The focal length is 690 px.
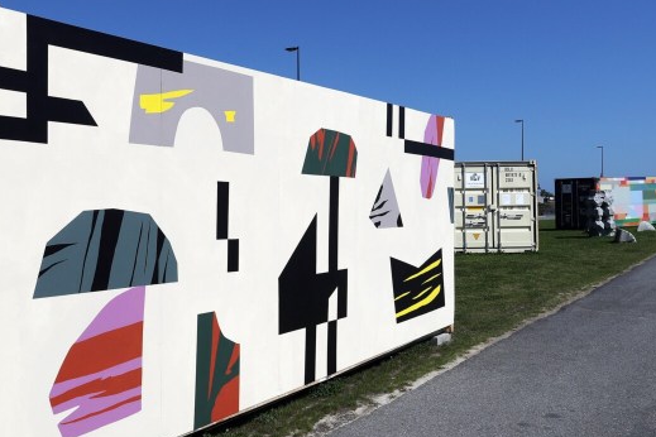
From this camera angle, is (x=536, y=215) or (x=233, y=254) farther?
(x=536, y=215)

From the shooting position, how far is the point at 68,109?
3773 mm

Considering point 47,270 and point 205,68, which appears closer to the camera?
point 47,270

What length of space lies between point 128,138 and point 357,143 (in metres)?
2.92

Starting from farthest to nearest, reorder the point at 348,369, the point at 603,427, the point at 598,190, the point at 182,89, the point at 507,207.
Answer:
the point at 598,190
the point at 507,207
the point at 348,369
the point at 603,427
the point at 182,89

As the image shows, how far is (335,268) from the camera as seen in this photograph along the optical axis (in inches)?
248

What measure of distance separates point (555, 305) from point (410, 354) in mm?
4758

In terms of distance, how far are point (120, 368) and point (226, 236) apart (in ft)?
4.21

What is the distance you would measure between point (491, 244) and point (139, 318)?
19.1 m

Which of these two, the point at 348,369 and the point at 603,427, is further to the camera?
the point at 348,369

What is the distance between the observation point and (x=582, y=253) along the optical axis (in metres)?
21.6

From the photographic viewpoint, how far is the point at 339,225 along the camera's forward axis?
6.39 m

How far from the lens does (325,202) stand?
20.2ft

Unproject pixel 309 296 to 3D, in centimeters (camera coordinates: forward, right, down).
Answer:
(591, -17, 67)

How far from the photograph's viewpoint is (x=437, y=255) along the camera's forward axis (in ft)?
27.8

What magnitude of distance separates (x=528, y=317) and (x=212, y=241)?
7.03 metres

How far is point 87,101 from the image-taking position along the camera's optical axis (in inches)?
153

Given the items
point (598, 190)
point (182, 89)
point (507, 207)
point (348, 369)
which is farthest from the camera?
point (598, 190)

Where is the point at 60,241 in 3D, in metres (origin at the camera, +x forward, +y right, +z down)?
(3.73, -1.49, 0.13)

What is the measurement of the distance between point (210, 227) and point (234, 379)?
116 centimetres

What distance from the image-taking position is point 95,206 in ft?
12.9

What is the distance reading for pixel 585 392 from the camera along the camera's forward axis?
6502 mm

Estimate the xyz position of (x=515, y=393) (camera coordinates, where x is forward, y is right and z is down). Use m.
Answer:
(6.45, 1.72, 1.62)
